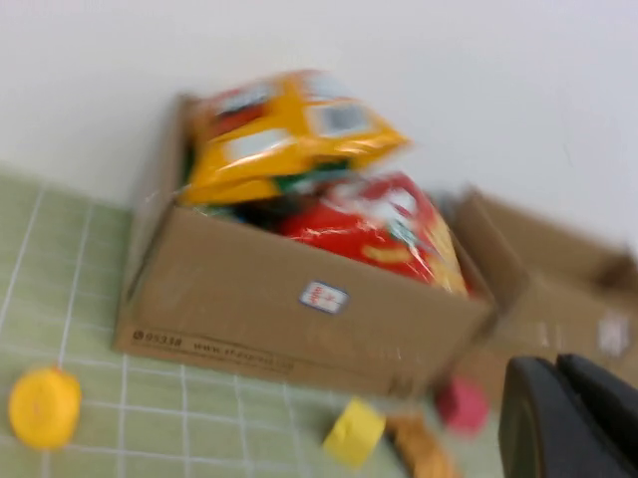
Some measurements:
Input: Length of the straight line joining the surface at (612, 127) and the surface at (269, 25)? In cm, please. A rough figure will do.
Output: Around 44 cm.
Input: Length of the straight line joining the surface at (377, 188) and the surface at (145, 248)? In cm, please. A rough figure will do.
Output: Around 22 cm.
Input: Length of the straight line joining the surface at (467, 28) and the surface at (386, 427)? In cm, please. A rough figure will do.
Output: Around 42 cm.
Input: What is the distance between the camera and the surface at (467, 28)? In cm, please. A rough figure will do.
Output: Around 65 cm.
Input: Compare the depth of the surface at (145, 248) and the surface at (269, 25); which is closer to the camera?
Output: The surface at (145, 248).
